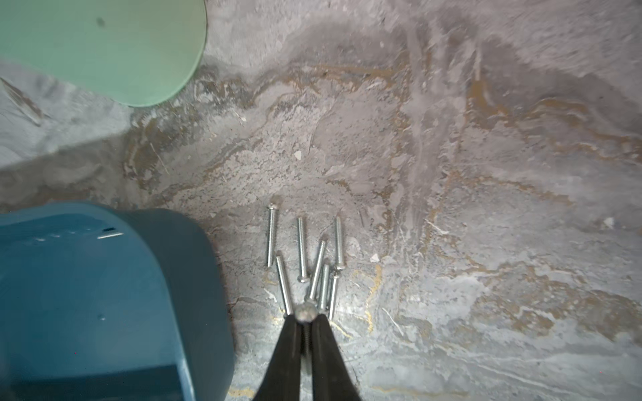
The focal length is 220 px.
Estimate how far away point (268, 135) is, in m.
0.161
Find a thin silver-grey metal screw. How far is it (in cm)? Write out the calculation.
Position in the image: (304, 277)
Endpoints: (302, 218), (303, 282)
Apparent span = √((303 − 302)² + (282 − 218)²) = 64 px
Real span ≈ 4.5 cm
Depth = focal length × real span ÷ apparent span = 220 × 4.5 ÷ 64 = 15.5 cm
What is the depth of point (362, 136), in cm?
15.4
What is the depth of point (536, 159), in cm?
14.3
